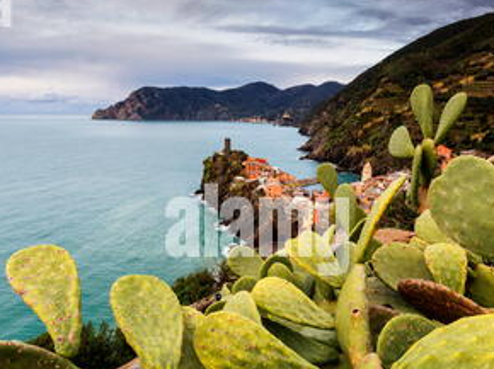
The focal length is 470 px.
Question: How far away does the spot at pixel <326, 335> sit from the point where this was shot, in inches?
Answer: The camera is 36.5in from the spot at pixel <326, 335>.

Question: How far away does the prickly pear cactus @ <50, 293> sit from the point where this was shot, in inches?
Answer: The camera is 30.5in from the prickly pear cactus @ <50, 293>.

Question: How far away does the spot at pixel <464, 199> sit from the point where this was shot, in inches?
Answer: The camera is 33.1in from the spot at pixel <464, 199>.

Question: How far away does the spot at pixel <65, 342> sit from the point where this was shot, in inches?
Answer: The camera is 27.8in from the spot at pixel <65, 342>.

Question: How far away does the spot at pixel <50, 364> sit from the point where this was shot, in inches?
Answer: The camera is 26.1in from the spot at pixel <50, 364>.

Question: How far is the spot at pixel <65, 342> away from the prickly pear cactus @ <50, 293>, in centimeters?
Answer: My estimate is 11.1cm.

